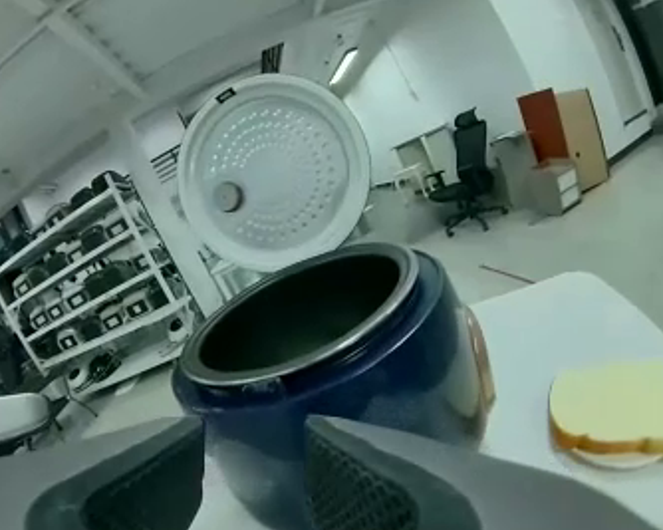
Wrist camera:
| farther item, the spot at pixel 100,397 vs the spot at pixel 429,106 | the spot at pixel 429,106 |
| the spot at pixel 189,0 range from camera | 6 feet |
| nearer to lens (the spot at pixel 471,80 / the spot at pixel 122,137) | the spot at pixel 122,137 |
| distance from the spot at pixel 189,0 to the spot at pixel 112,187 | 6 feet |
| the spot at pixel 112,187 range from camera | 7 feet |
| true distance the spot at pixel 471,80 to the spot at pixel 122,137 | 12 feet |
